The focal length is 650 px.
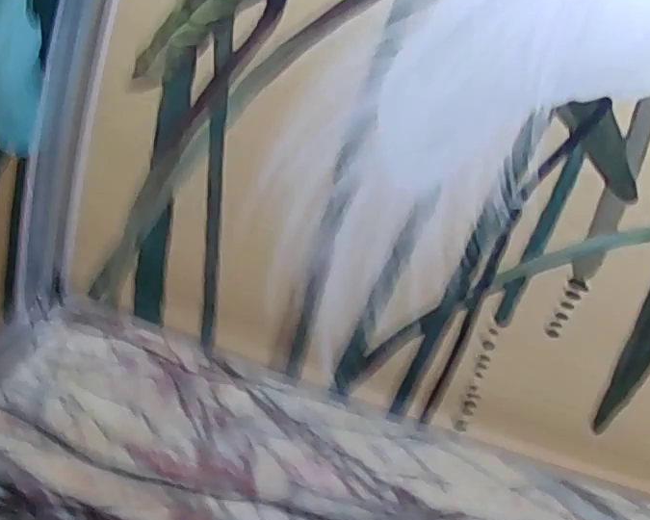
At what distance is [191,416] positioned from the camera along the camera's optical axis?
17.75 inches

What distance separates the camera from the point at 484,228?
1.594 feet

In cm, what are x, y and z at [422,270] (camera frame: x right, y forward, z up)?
(7.7, 50.8, -0.8)

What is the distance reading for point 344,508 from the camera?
41.6cm

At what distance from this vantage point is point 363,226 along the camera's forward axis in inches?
19.82

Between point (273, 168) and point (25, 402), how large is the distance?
257mm

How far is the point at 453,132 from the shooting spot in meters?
0.464

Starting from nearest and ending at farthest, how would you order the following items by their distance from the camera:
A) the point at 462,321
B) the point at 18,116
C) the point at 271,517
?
the point at 271,517 → the point at 18,116 → the point at 462,321

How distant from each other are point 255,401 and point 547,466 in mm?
278

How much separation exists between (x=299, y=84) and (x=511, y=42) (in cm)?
16.0

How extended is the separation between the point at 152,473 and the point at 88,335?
152 mm

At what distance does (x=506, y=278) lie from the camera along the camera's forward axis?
497 mm

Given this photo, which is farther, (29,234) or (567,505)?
(29,234)

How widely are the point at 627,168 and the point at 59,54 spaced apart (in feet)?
1.484

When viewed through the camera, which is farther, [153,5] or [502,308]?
[502,308]

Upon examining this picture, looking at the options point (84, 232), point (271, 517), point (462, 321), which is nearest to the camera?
point (271, 517)

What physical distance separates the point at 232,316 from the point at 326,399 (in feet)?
0.361

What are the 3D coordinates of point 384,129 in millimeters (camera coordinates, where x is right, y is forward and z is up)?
(44, 472, 97)

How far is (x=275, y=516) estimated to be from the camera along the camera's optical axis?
391 millimetres

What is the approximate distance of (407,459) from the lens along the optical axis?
48.1cm

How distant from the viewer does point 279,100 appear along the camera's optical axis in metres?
0.479

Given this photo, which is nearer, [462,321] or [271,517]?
[271,517]

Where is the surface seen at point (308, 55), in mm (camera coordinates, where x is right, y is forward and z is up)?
(-12, 463, 152)
